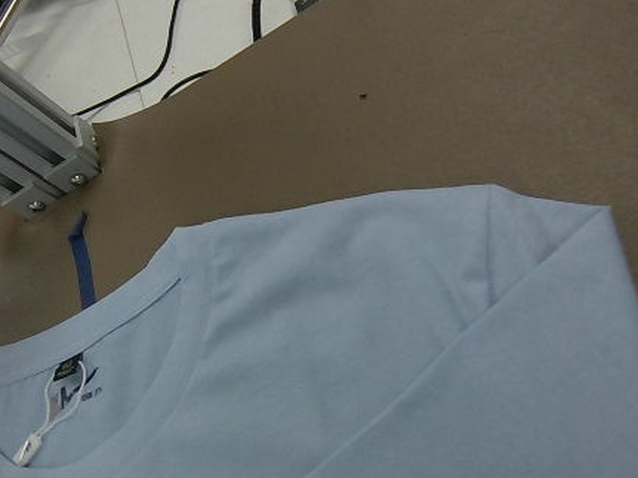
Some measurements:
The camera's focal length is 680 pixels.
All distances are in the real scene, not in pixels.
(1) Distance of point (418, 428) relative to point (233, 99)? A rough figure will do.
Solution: I get 216 millimetres.
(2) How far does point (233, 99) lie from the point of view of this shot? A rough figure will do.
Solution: Maybe 394 millimetres.
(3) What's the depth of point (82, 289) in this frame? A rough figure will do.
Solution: 383 millimetres from the camera.
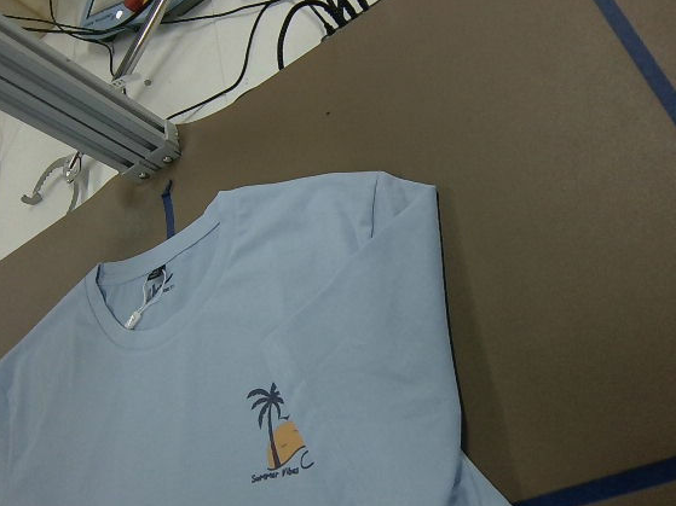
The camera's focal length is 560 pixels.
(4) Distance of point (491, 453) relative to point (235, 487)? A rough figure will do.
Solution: I get 187 millimetres.
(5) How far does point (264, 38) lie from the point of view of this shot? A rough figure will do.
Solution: Maybe 719 millimetres.
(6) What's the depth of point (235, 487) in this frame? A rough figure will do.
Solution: 398 millimetres from the camera.
